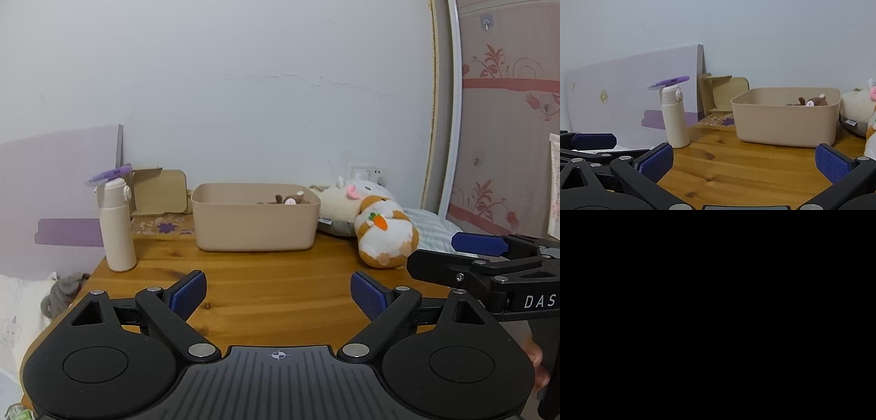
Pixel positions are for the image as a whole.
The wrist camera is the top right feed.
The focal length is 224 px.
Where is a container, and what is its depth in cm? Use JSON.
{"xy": [786, 120], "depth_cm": 54.0}
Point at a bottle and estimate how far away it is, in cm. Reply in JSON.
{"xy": [675, 116], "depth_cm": 60.1}
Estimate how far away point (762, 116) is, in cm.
56.8
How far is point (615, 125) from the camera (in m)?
1.192
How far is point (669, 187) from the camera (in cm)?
43.2
